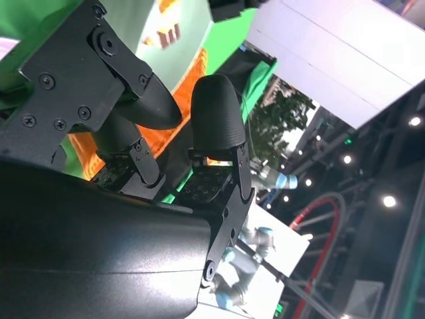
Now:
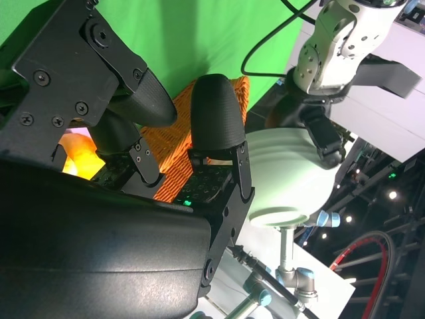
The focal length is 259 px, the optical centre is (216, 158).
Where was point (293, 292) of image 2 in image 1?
[254, 249]
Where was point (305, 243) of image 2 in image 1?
[268, 206]
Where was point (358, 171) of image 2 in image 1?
[319, 138]
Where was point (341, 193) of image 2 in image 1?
[303, 158]
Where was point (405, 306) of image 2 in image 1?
[350, 254]
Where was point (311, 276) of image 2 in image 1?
[270, 233]
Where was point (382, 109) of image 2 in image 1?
[341, 77]
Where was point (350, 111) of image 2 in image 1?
[312, 79]
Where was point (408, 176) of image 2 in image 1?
[362, 142]
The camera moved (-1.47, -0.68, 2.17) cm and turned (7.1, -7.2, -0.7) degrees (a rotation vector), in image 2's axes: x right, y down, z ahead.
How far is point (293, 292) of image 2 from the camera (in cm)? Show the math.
Match in image 1: (254, 249)
Lens distortion: small
With the camera's turn undone = (254, 249) rotated by (-7.1, 7.2, 0.7) degrees = (290, 291)
Shift in x = 290 − 293 = -3 px, too small to triangulate
Depth by eye ≈ 172.1 cm
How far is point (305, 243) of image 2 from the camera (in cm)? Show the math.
Match in image 1: (268, 206)
Lens distortion: small
With the camera's turn undone = (268, 206) rotated by (-7.1, 7.2, 0.7) degrees = (304, 243)
Shift in x = 304 − 305 = -1 px, too small to triangulate
Depth by eye ≈ 584.3 cm
